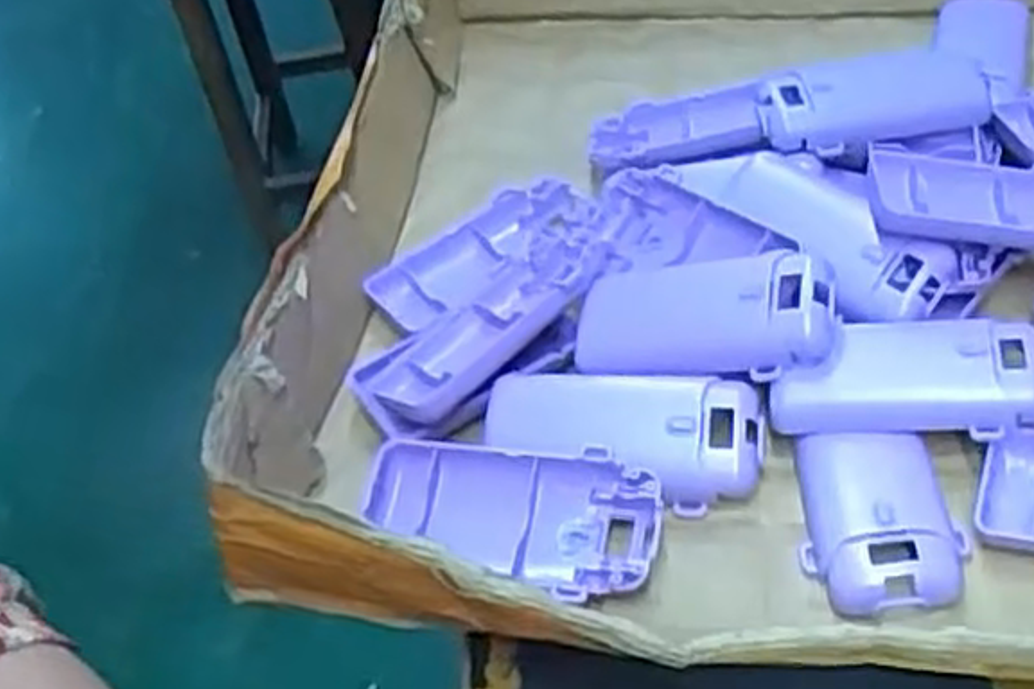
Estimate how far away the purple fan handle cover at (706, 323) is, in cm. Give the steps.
Opposite edges: (574, 346), (835, 311)
True size ≈ 9.2 cm
Apparent size = √((835 − 574)² + (346 − 311)²) = 263 px
Focal length ≈ 1200 px
Depth = focal length × true size ÷ apparent size = 1200 × 9.2 ÷ 263 = 42.0 cm
